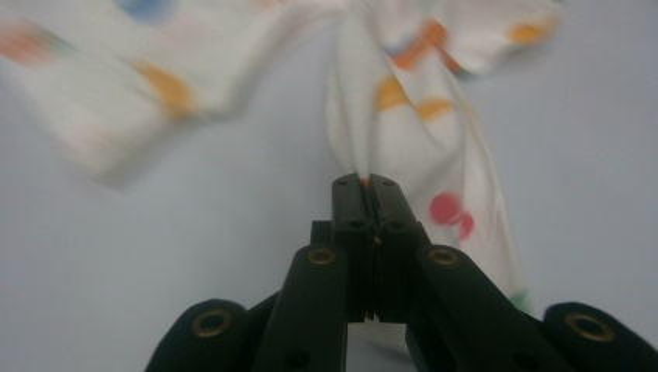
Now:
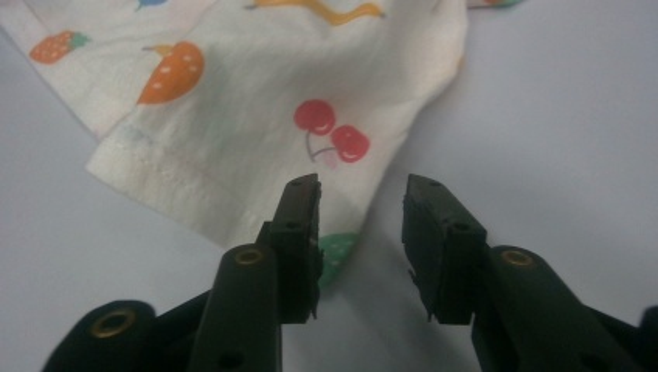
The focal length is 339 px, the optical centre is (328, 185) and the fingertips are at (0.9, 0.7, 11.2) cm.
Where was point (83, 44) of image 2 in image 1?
[69, 53]
